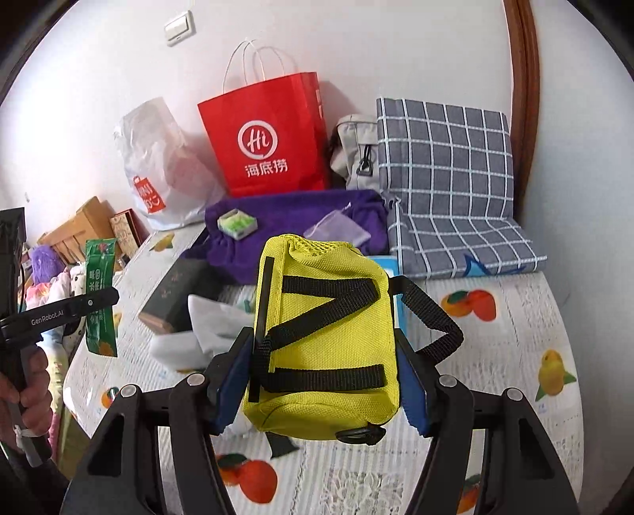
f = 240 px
For point (449,253) versus point (440,191), the deeper object is point (440,191).
The depth of point (400,222) is 351 mm.
Between point (325,401) and point (451,279), the one that lies farther from the camera is point (451,279).
Of point (304,342) and point (355,96), the more distant from the viewpoint is point (355,96).
In the real scene, point (400,222) and point (355,96) are separated by 329 mm, point to point.
A string stretched from point (451,279) to point (325,401) would measure 295 mm.
